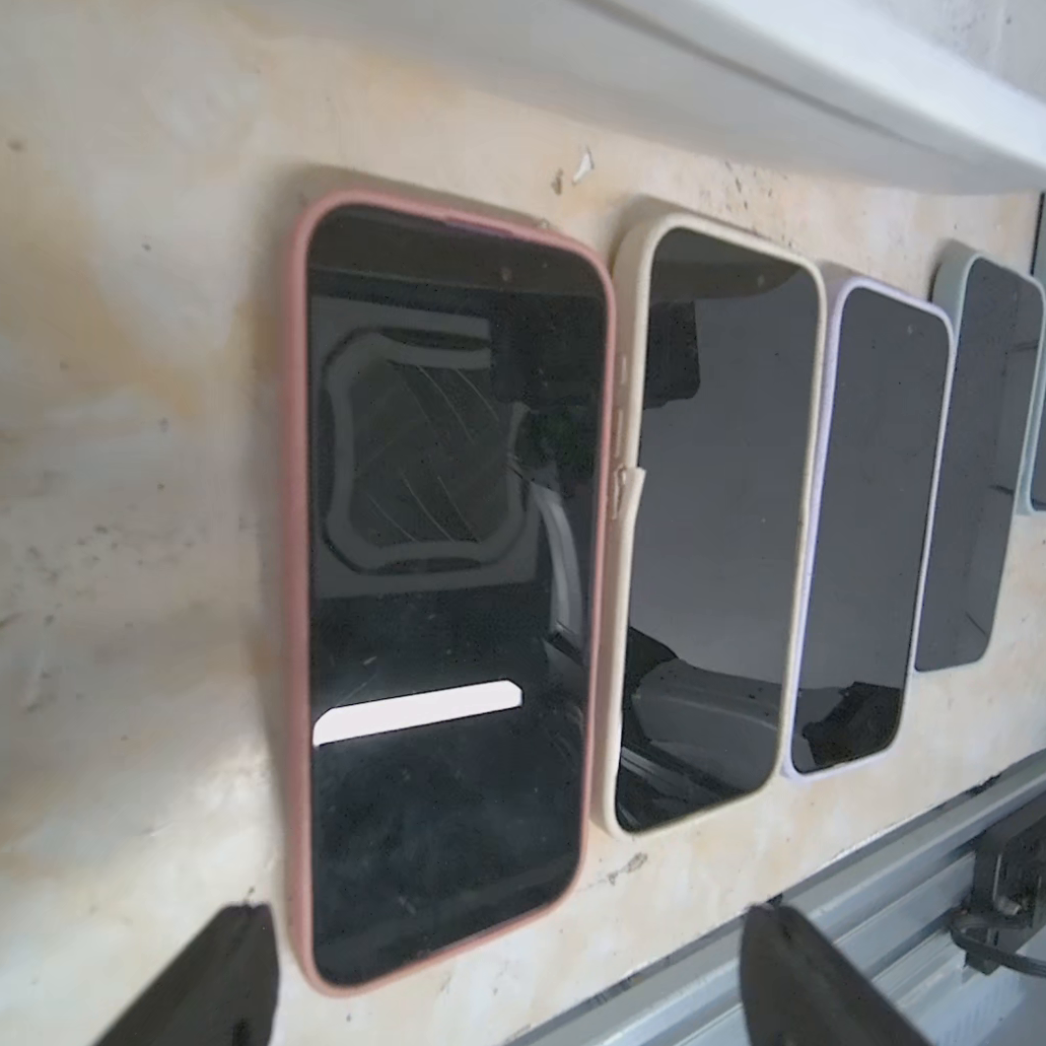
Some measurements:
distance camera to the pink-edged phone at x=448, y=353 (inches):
5.4
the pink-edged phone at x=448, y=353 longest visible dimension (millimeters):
150
